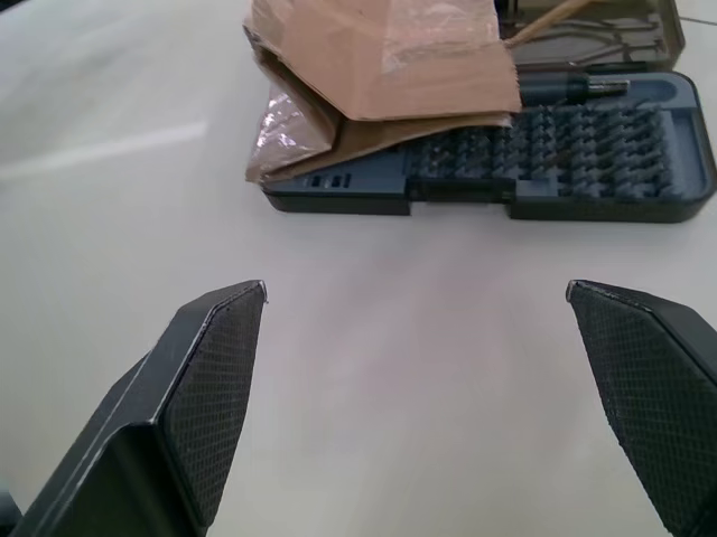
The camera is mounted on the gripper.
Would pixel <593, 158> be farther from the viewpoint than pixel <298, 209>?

no

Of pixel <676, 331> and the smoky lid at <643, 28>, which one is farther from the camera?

the smoky lid at <643, 28>

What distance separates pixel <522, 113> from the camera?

0.208m

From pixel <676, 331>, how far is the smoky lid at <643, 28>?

0.242m

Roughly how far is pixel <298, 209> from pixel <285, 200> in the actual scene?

0.008m

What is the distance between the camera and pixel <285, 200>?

0.222m

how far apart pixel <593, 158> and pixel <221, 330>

0.180m

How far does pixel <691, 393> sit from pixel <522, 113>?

0.174m

